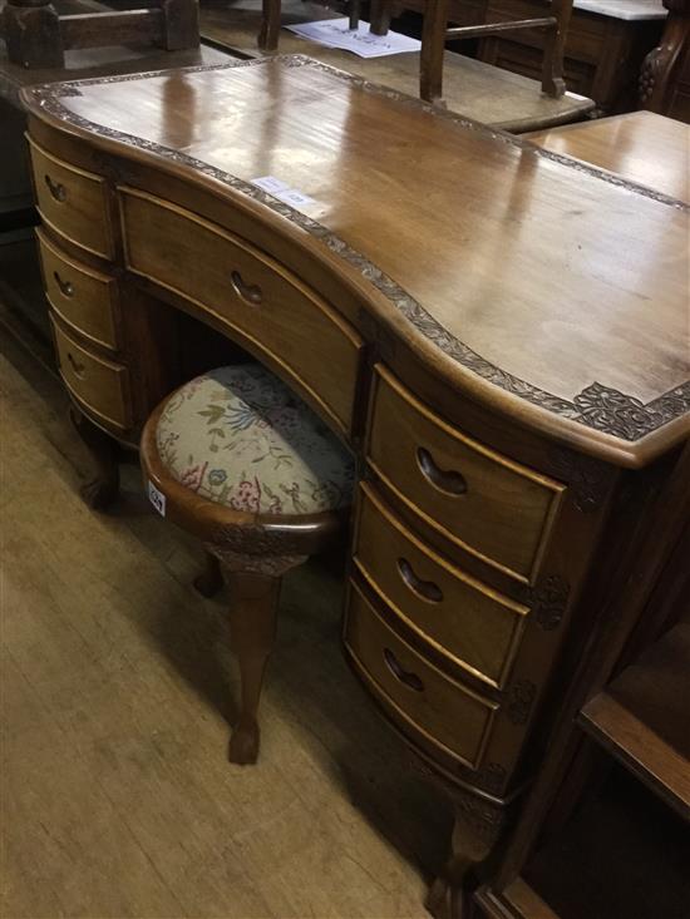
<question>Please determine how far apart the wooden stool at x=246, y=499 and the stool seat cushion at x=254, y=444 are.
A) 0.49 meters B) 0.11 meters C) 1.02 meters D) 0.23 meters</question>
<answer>B)</answer>
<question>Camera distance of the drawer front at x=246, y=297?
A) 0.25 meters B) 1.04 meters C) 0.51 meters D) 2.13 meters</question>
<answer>D)</answer>
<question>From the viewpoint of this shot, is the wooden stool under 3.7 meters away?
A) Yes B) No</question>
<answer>A)</answer>
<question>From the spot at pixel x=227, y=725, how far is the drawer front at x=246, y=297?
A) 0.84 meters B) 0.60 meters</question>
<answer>A)</answer>
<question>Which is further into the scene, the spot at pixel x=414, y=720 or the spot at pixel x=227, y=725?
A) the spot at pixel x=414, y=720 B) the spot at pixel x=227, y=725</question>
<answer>B)</answer>
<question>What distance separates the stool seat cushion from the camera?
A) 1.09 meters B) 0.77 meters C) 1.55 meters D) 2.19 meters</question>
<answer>D)</answer>
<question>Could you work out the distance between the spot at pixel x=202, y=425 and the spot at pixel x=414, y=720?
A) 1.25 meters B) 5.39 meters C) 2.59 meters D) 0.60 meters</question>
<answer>D)</answer>
